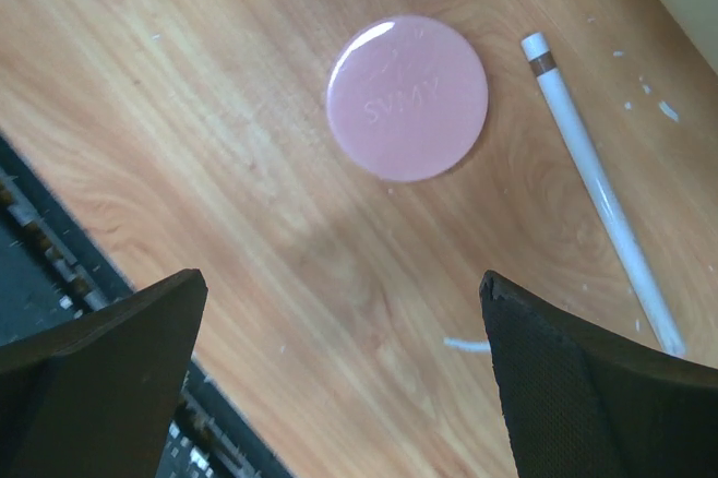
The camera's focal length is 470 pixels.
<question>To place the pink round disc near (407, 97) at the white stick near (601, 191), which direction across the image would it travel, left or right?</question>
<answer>Right.</answer>
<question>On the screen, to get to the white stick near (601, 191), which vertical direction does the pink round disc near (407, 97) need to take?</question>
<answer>Down.</answer>
